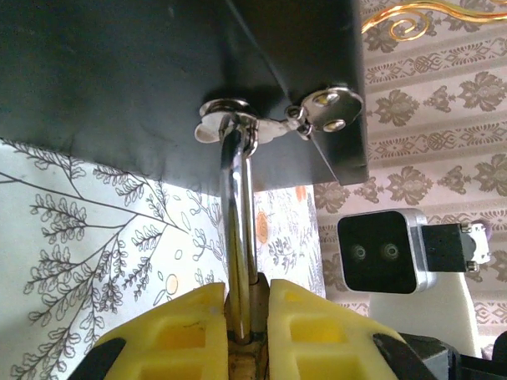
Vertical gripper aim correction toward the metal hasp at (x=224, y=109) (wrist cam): Up.
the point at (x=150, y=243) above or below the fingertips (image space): Above.
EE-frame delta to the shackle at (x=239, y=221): Left: 0.2 cm; up: 3.7 cm; back: 1.6 cm.
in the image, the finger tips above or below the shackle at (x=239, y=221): Below.
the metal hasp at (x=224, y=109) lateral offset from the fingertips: Left: 0.5 cm.
